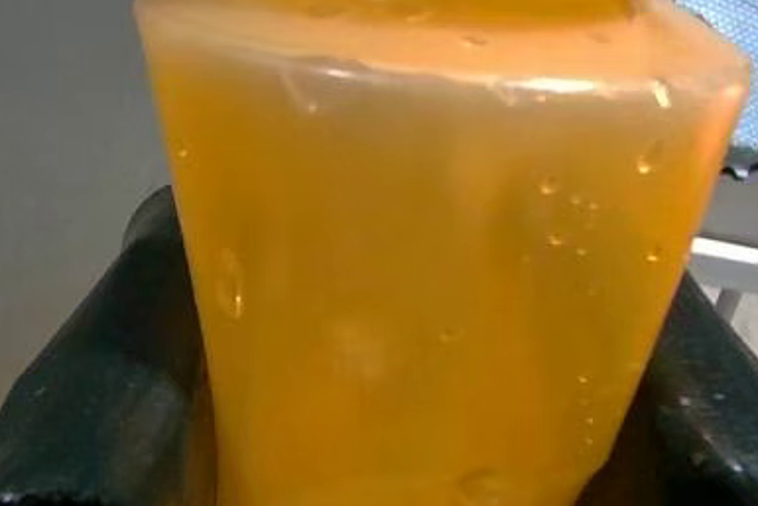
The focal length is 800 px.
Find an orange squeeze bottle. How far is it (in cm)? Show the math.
Position in the image: (438, 268)
Opposite edges: (179, 220), (732, 135)
Size in the image = √((732 − 179)² + (220 − 135)²) = 559 px
Physical size ≈ 4.2 cm
Distance from the camera = focal length × physical size ÷ size in the image = 800 × 4.2 ÷ 559 = 6.0 cm
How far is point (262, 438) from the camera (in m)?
0.064
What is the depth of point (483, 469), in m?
0.062
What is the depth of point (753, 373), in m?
0.061
